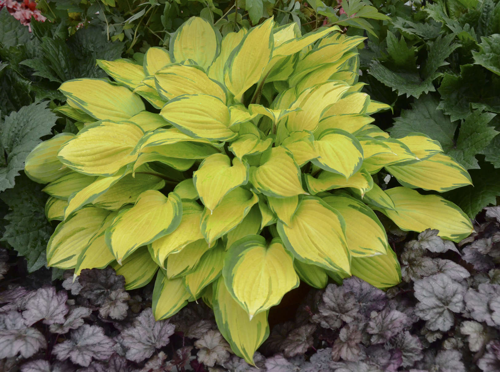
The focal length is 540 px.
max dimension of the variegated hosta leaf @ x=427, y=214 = 0.133 meters.
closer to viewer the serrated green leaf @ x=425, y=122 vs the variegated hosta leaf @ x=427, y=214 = The variegated hosta leaf.
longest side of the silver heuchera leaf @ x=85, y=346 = 0.073 meters.
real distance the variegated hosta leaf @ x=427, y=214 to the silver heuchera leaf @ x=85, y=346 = 0.481 meters.
